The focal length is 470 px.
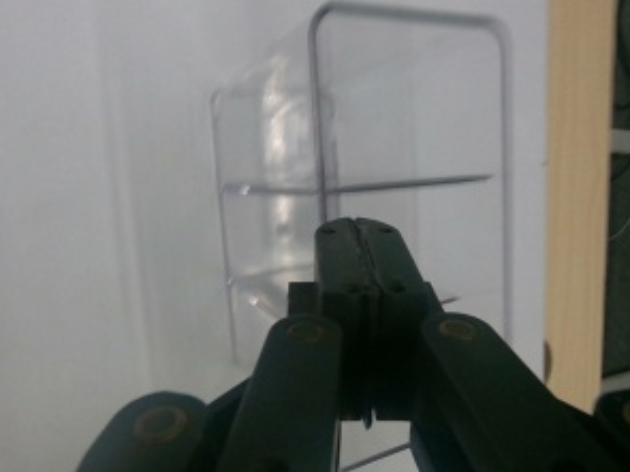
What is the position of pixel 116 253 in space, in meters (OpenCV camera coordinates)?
(-0.079, 0.007, 0.184)

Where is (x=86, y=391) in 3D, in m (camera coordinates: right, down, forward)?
(-0.091, 0.062, 0.185)

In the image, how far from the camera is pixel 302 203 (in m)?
0.218

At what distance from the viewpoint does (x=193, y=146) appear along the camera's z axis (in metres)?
0.194

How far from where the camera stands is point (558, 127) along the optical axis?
12.72 inches

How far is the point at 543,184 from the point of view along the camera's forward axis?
29.0 centimetres

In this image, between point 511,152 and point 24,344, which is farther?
point 511,152

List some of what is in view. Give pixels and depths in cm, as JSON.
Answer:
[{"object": "holder", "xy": [394, 135], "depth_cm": 23.9}]

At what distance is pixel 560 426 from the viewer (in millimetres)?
55

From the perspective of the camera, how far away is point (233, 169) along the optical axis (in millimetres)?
202

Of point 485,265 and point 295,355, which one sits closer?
point 295,355

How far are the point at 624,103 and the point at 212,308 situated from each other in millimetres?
1533

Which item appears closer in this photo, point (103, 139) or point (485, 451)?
point (485, 451)

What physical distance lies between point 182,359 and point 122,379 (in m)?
0.025

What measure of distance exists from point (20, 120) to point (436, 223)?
19.9 cm

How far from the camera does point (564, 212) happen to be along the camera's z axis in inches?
13.13

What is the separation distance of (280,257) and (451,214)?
10.4cm

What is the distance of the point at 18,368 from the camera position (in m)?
0.173
